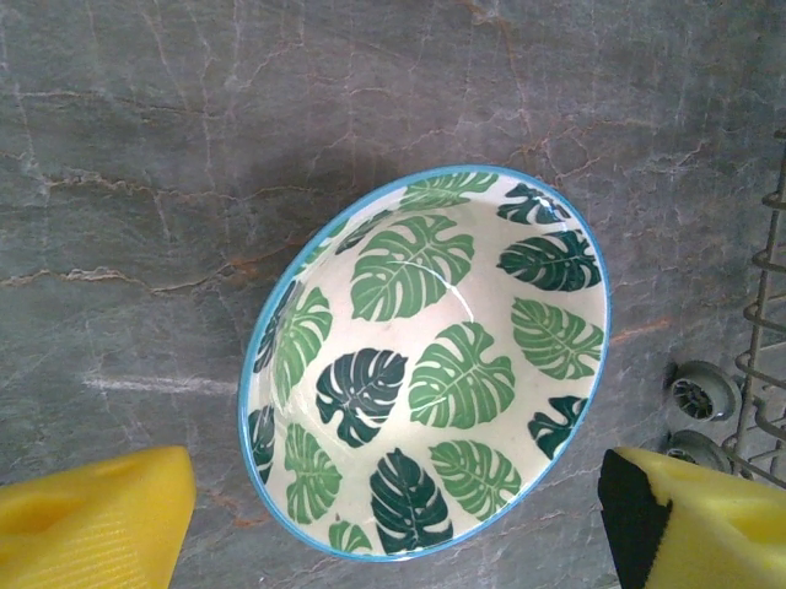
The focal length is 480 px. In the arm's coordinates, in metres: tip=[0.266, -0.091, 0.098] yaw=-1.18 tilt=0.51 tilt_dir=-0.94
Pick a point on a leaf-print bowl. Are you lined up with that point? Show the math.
Leaf-print bowl: pixel (429, 368)
Spot straight below the gripper: (290, 346)
Gap right in the picture ≈ 0.056 m
Gap up in the picture ≈ -0.026 m
Picture right, in the arm's axes = (cos(yaw), sin(yaw)) = (cos(-1.18), sin(-1.18)) = (0.381, -0.925)
Picture up, in the arm's axes = (-sin(yaw), cos(yaw)) = (0.925, 0.381)
Move = gap right · picture right + gap up · picture up = 0.056 · (0.381, -0.925) + (-0.026) · (0.925, 0.381) = (-0.003, -0.062) m
New position = tip + move = (0.266, -0.091) + (-0.003, -0.062) = (0.263, -0.153) m
Length of the move = √((-0.003)² + (-0.062)²) = 0.062 m
Lined up (within 0.02 m)? 0.062 ≥ 0.02, so no
